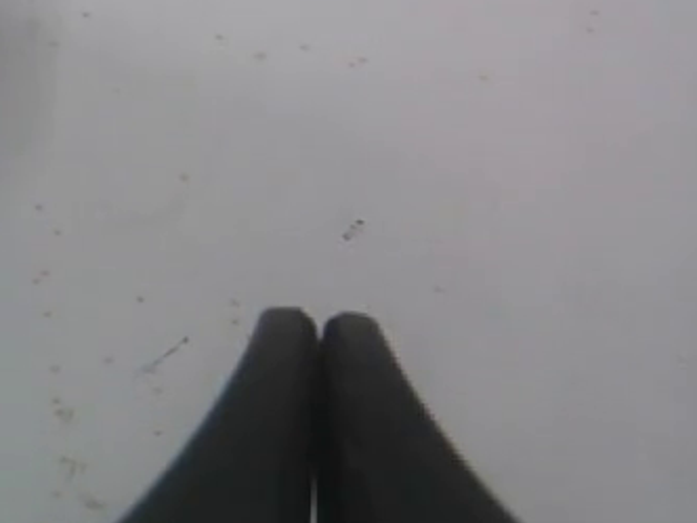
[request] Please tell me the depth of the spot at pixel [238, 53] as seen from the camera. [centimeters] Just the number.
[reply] 32.4
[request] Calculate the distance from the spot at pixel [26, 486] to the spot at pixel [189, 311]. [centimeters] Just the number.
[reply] 6.5
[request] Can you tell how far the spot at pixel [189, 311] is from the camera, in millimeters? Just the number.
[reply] 307
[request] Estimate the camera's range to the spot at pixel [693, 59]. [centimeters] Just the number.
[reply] 33.3
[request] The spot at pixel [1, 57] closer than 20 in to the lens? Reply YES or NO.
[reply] YES
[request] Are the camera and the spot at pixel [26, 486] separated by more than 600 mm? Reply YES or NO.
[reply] NO
